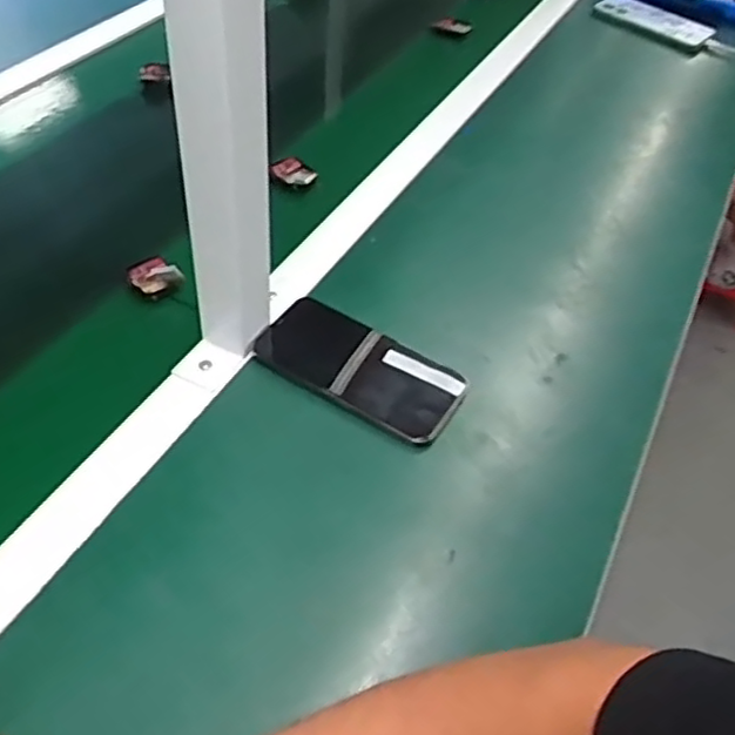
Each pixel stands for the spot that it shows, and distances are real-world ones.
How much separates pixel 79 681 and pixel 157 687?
43 millimetres

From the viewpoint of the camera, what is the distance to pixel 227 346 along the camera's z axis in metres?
0.564

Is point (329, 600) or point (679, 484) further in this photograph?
point (679, 484)

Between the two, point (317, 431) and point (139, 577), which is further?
point (317, 431)

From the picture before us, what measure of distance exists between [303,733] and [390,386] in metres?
0.262

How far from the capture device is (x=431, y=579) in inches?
18.49

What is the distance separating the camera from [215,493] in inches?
19.27

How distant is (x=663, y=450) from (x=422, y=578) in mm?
774

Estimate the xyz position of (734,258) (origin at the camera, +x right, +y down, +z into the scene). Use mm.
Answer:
(665, -197, 1357)

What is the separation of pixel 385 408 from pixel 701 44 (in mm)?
712

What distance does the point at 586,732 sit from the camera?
0.339 m

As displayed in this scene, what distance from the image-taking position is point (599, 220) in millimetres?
695

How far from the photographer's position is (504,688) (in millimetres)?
357

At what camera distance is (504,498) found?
0.513 metres

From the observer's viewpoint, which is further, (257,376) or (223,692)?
(257,376)

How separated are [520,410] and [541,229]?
0.195 meters

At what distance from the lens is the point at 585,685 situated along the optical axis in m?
0.353

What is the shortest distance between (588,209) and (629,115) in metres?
0.351

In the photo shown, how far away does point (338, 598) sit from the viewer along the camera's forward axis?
0.448 m

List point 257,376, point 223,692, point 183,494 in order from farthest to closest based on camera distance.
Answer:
1. point 257,376
2. point 183,494
3. point 223,692

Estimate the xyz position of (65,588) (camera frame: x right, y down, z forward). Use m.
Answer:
(-0.178, 0.130, 0.440)

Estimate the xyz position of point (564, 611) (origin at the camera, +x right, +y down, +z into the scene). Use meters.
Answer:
(0.129, 0.160, 0.491)

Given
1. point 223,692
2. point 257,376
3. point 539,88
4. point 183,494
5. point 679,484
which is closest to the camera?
point 223,692
